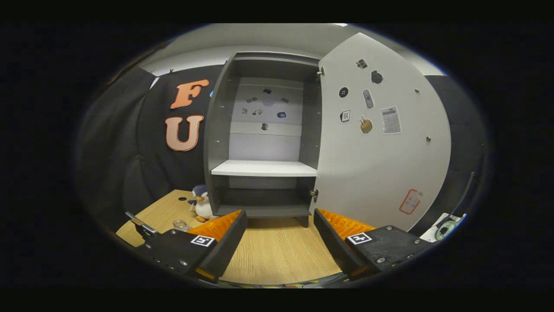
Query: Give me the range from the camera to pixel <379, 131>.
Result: Estimated at 21.9 cm.
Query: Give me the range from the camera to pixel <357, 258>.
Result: Estimated at 5.4 cm.
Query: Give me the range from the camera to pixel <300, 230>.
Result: Estimated at 56.0 cm.
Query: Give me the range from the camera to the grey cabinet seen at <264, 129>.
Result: Estimated at 80.3 cm.
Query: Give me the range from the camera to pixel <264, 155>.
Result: Estimated at 84.3 cm.
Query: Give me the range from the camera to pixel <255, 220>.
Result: Estimated at 64.3 cm.
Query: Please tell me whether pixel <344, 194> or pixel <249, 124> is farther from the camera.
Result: The farther one is pixel <249, 124>.
